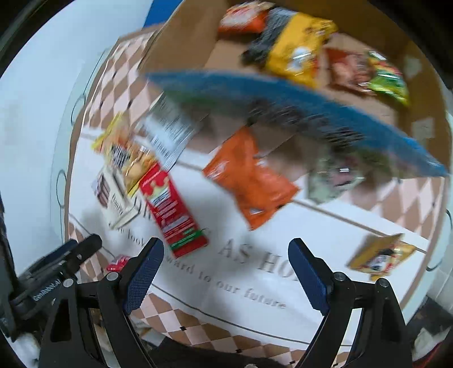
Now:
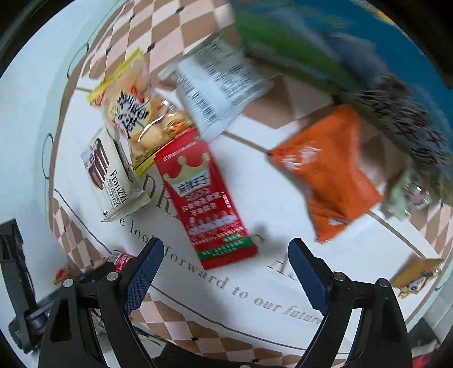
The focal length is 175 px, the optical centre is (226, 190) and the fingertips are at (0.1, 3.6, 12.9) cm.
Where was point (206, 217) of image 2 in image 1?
[171, 219]
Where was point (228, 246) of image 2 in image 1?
[187, 238]
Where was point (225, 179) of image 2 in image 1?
[179, 192]
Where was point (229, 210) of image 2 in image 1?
[184, 212]
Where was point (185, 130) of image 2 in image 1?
[154, 164]
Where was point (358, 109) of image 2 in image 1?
[266, 123]
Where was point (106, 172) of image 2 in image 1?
[109, 196]
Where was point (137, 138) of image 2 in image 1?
[126, 173]
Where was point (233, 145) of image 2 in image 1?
[182, 170]
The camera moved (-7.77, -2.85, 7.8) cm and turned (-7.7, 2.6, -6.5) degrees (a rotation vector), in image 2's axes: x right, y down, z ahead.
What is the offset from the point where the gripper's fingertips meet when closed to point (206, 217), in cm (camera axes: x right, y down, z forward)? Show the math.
In image 1: (171, 219)
Lens distortion: too large to triangulate
Depth ≈ 17.5 cm
Right of the camera = (x − centre x) × depth ÷ focal length = (206 − 226) × 17.5 ÷ 175 = -2.0 cm
Down from the camera = (y − centre y) × depth ÷ focal length = (217 − 190) × 17.5 ÷ 175 = 2.7 cm
Offset = (right, down, depth) − fingertips = (-2.0, 2.7, 17.5) − (0.1, 3.6, 12.9) = (-2.1, -0.9, 4.6) cm
Is that point where the fingertips would close? no
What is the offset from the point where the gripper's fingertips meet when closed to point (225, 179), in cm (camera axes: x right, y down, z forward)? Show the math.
In image 1: (179, 192)
Lens distortion: small
Without the rotation = (179, 192) rotated by (7.7, -2.6, 6.5) degrees = (171, 162)
Shift in x = 171 − 225 = -54 px
Pixels from centre = 171 − 226 = -55 px
Depth = (focal length × move right − pixels from centre × move ahead) ÷ shift = (175 × (-7.77) − (-55) × 7.8) ÷ (-54) = (-1359.75 − (-429)) ÷ (-54) = -930.75 ÷ (-54) = 17.2 cm
Right of the camera = (x − centre x) × depth ÷ focal length = (225 − 226) × 17.2 ÷ 175 = -0.1 cm
Down from the camera = (y − centre y) × depth ÷ focal length = (179 − 190) × 17.2 ÷ 175 = -1.1 cm
Offset = (right, down, depth) − fingertips = (-0.1, -1.1, 17.2) − (0.1, 3.6, 12.9) = (-0.2, -4.7, 4.3) cm
Is that point where the fingertips would close? no
